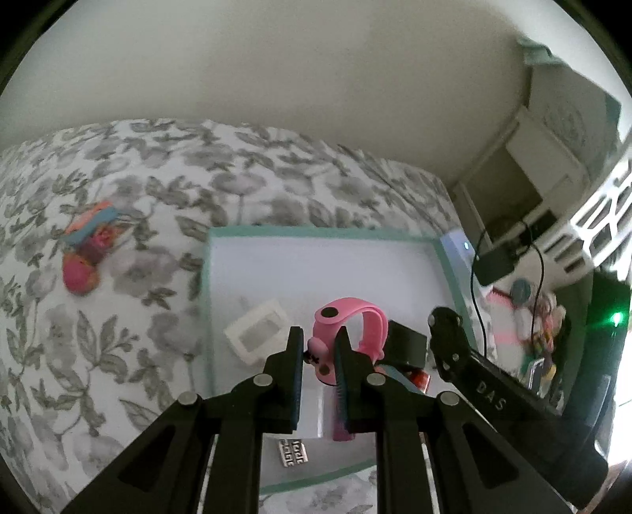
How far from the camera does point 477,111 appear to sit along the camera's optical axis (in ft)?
1.148

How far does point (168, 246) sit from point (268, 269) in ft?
0.369

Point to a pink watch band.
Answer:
[352,328]

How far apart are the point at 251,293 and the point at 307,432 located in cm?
13.5

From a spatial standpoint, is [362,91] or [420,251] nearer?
[420,251]

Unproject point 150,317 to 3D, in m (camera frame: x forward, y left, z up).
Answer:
(0.186, 0.153, -0.043)

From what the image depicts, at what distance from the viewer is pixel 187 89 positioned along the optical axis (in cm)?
30.2

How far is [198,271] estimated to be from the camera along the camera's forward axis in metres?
0.222

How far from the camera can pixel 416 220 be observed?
36.4 cm

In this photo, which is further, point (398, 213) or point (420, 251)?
point (398, 213)

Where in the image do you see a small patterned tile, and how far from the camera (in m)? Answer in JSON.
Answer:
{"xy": [293, 453], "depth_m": 0.157}

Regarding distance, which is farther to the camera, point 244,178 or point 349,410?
point 244,178

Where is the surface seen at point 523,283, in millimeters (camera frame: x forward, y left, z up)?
(364, -430, -24)

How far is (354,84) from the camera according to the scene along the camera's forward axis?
0.338 m

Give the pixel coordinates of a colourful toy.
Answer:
[89,249]

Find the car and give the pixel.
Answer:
(419,380)

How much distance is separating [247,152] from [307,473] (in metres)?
0.402

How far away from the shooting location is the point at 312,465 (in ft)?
0.546

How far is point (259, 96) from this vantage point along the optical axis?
13.66 inches

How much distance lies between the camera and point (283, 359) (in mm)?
92

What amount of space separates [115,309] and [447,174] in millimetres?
686
